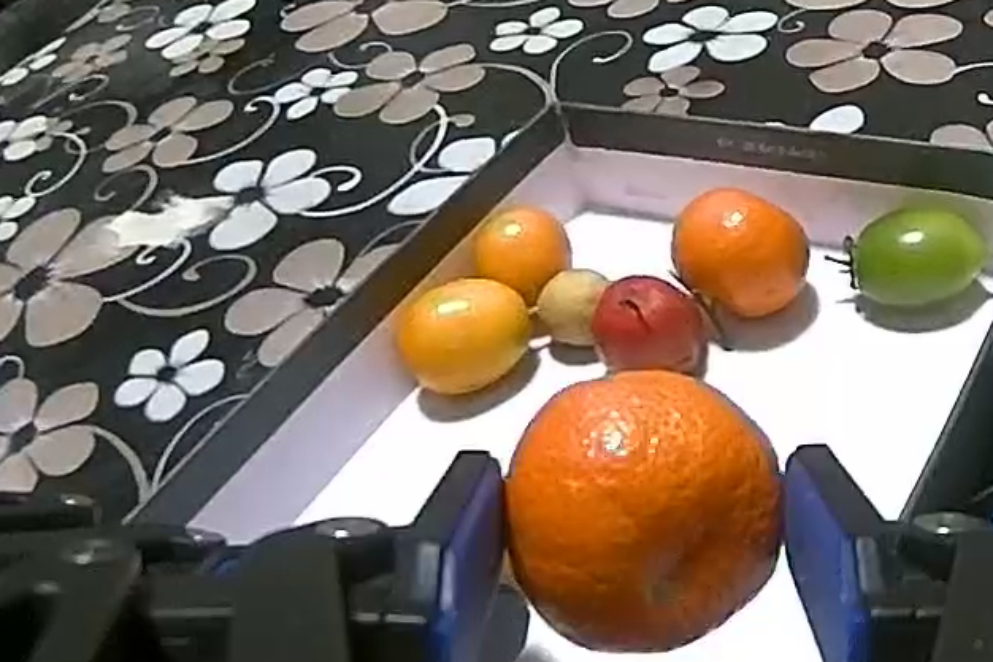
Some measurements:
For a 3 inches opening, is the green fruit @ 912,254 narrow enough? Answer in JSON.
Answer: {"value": true}
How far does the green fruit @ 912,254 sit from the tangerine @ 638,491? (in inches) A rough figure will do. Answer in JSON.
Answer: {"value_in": 8}
